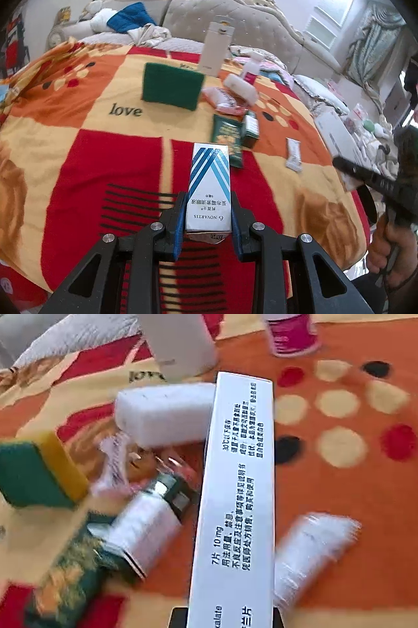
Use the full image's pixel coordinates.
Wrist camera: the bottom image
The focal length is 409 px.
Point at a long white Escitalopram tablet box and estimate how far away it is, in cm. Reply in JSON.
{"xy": [229, 571], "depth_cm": 9.8}
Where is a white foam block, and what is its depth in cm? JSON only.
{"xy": [163, 413], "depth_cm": 26.4}
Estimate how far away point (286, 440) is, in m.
0.285
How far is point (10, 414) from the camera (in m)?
0.547
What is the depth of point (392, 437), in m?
0.247
